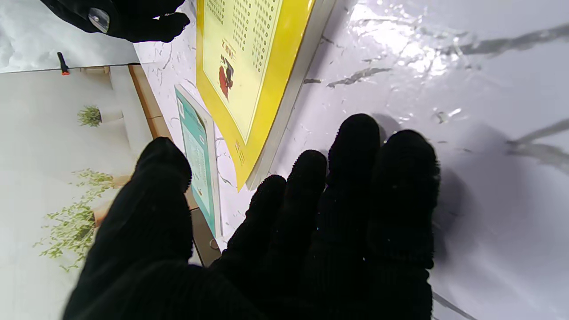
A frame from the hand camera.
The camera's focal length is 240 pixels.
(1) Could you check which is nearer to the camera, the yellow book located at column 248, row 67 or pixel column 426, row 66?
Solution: Pixel column 426, row 66 is the nearer one.
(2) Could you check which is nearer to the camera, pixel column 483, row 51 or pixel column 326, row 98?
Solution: Pixel column 483, row 51 is the nearer one.
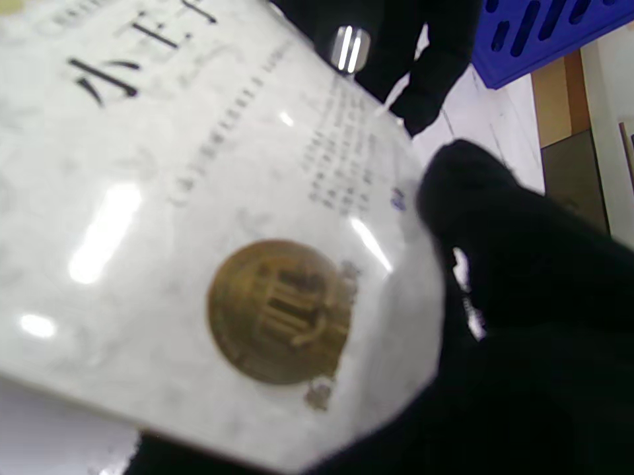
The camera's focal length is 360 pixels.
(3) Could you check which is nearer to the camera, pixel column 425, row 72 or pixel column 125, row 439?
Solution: Pixel column 125, row 439 is the nearer one.
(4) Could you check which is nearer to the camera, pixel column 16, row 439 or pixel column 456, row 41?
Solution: Pixel column 16, row 439 is the nearer one.
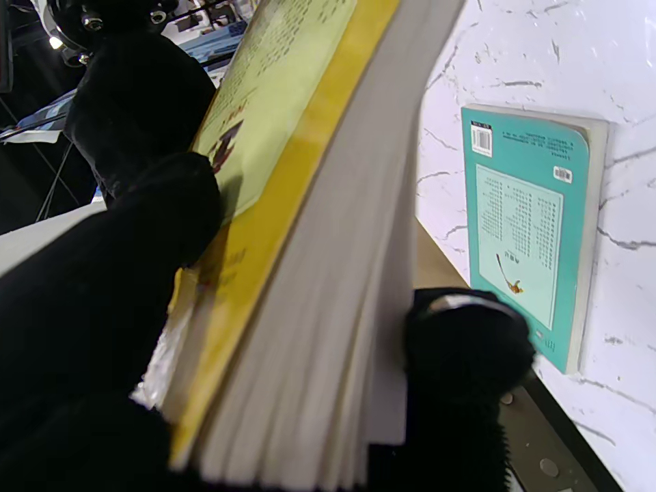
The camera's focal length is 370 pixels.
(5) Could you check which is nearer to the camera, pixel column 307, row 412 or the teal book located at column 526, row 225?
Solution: Pixel column 307, row 412 is the nearer one.
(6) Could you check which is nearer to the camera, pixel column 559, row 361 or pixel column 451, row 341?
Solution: Pixel column 451, row 341 is the nearer one.
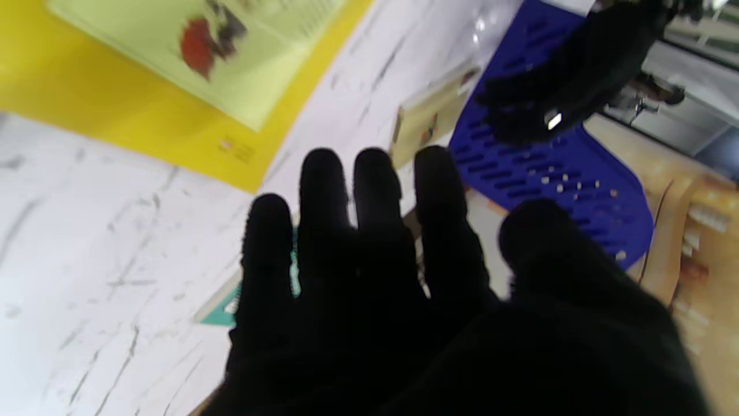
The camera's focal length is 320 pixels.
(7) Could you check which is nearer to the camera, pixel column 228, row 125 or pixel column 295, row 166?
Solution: Pixel column 228, row 125 is the nearer one.
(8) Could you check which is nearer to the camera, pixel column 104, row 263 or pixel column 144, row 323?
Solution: Pixel column 104, row 263 is the nearer one.
